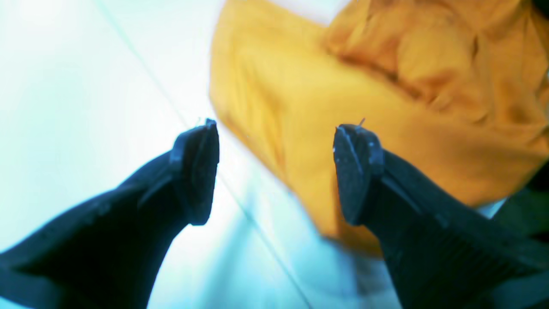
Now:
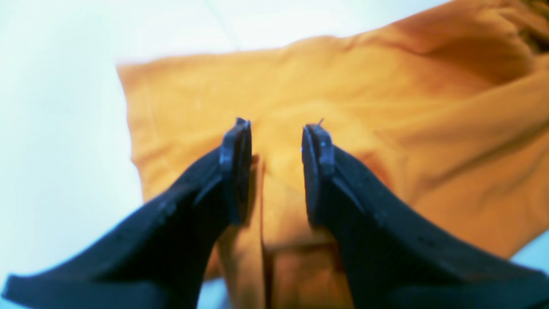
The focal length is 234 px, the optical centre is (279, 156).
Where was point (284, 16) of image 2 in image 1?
[198, 41]
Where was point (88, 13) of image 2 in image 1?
out of view
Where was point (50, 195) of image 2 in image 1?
out of view
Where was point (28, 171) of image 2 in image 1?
out of view
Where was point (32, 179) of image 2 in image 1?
out of view
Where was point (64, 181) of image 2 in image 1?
out of view
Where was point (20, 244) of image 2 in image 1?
out of view
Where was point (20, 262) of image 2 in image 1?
out of view
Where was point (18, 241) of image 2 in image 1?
out of view
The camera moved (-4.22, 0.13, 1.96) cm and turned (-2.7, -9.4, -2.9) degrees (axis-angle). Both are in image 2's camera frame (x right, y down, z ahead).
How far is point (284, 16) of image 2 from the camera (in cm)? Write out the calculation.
In image 1: (198, 41)
Lens distortion: small
With the camera's turn undone = (198, 41) rotated by (2.7, 9.4, 2.9) degrees = (244, 29)
Disparity in x = 244 − 284 = -40 px
Pixels from centre = 244 − 279 = -35 px
Depth = (focal length × move right − pixels from centre × move ahead) / disparity = (234 × (-4.22) − (-35) × 1.96) / (-40) = (-987.48 − (-68.6)) / (-40) = -918.88 / (-40) = 23.0 cm
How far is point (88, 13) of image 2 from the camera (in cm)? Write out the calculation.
In image 1: out of view, so can't triangulate
Estimated depth ≈ 22.9 cm
